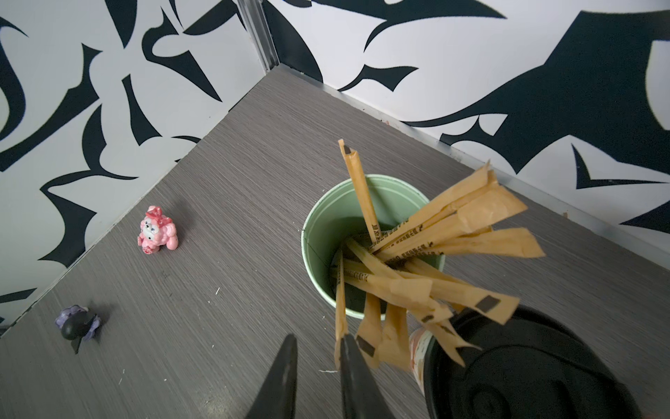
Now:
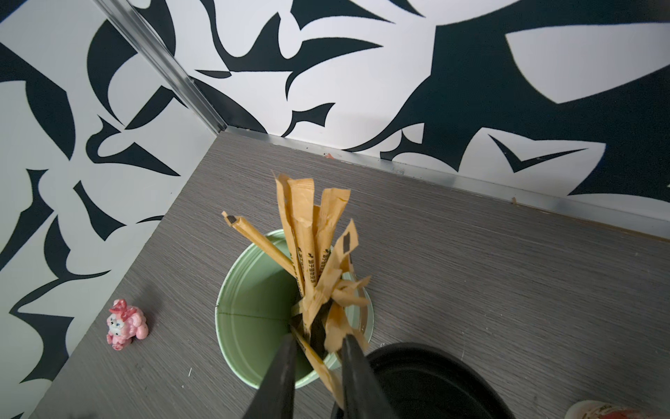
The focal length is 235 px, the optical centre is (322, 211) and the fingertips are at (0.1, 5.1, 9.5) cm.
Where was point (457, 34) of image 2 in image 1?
[598, 24]
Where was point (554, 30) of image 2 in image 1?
out of view
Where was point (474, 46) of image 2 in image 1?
[612, 43]
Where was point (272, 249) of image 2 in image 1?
[365, 192]
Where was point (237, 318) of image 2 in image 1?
[309, 249]
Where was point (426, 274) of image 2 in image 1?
[468, 261]
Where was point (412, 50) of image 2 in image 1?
[539, 31]
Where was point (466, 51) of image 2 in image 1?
[597, 47]
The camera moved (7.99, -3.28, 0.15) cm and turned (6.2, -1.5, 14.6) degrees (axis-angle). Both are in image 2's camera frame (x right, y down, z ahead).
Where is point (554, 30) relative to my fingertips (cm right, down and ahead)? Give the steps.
Same point in image 1: out of view, so can't triangulate
Depth by eye ≈ 17.8 cm
Right of the camera ≈ 17.6 cm
Down from the camera ≈ -12.8 cm
Offset = (right, down, depth) - fingertips = (17.6, -12.8, 17.8) - (0.1, 5.1, 9.5) = (17.5, -17.9, 8.3) cm
Between the fingers? no
